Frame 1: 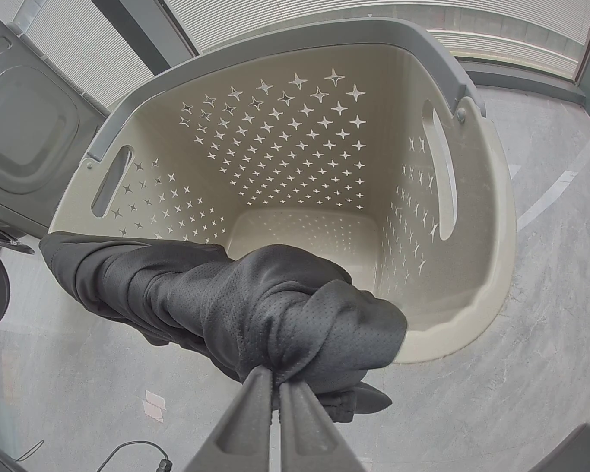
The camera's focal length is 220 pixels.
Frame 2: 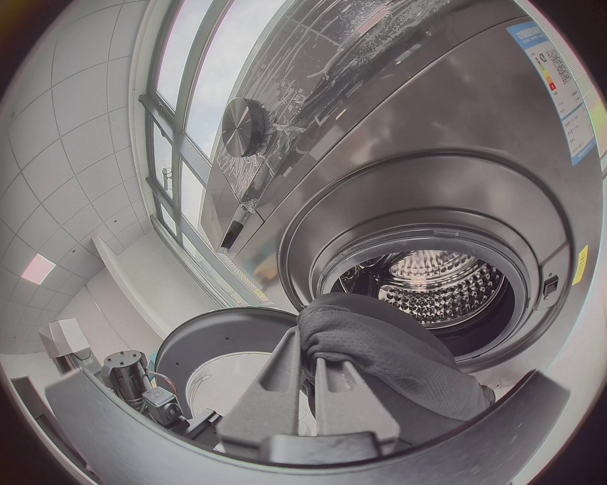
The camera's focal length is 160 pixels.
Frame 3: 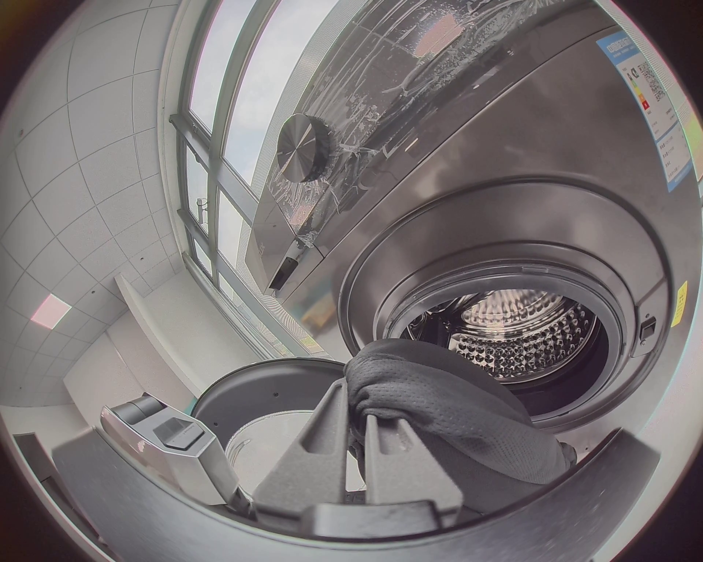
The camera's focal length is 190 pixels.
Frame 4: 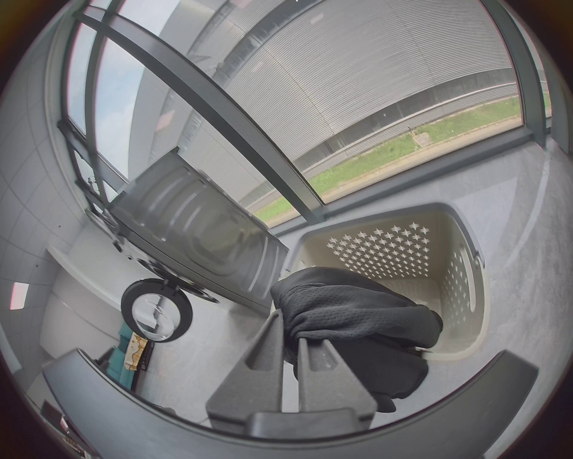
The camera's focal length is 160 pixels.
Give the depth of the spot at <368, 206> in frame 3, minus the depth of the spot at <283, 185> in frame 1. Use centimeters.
-27.1 cm.
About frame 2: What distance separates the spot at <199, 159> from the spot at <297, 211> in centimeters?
148.0 cm.
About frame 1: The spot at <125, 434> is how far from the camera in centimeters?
36.9 cm.
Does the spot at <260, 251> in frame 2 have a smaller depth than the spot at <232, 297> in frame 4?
Yes.
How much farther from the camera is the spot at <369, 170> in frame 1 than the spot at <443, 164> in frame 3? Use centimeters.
22.0 cm.
